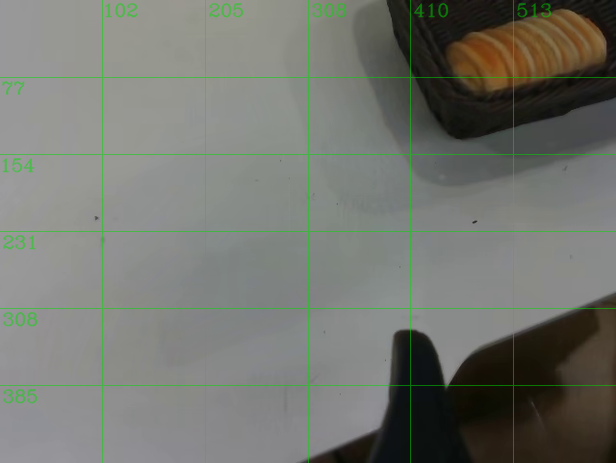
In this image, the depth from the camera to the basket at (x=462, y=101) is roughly 384 millimeters.
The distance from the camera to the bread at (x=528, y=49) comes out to 400 millimeters.
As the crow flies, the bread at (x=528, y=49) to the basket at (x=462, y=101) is 64 millimeters.
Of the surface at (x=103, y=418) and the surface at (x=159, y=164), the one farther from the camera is the surface at (x=159, y=164).
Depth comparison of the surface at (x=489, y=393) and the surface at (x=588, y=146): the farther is the surface at (x=588, y=146).
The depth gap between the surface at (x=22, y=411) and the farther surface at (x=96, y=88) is 103 millimeters.
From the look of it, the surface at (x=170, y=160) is 490 millimeters from the camera.
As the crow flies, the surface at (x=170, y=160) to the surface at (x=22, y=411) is 217 millimeters.
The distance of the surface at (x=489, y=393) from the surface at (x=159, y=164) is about 311 millimeters.
